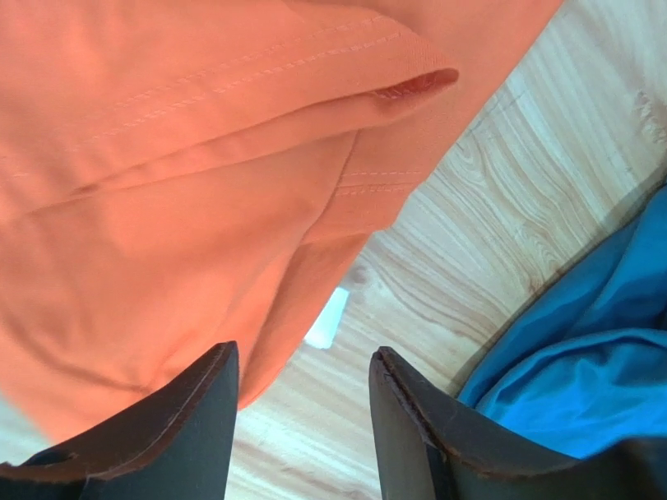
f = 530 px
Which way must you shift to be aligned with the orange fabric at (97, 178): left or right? Left
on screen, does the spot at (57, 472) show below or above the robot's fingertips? Below
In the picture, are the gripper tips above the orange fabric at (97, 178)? No
